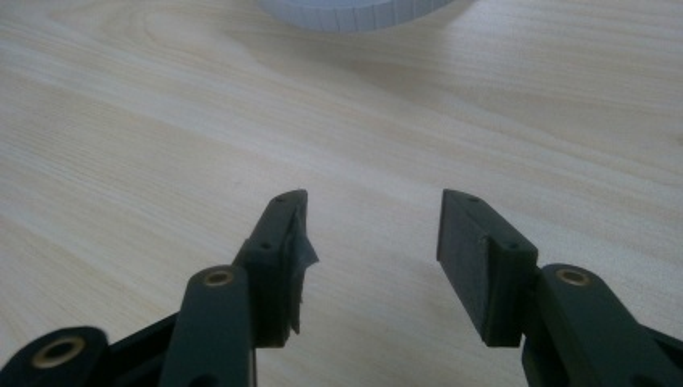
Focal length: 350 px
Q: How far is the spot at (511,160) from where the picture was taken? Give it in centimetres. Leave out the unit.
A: 14.9
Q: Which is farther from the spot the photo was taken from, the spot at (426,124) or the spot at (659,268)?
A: spot at (426,124)
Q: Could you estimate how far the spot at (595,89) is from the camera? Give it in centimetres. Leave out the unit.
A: 15.3
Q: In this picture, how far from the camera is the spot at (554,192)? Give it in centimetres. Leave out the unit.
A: 14.1
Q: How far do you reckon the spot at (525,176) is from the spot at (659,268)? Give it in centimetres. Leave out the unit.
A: 5.4
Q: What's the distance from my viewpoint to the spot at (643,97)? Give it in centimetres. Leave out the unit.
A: 14.8
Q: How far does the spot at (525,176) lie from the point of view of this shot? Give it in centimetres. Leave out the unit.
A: 14.5
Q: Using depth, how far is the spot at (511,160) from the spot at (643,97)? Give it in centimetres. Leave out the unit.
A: 6.2
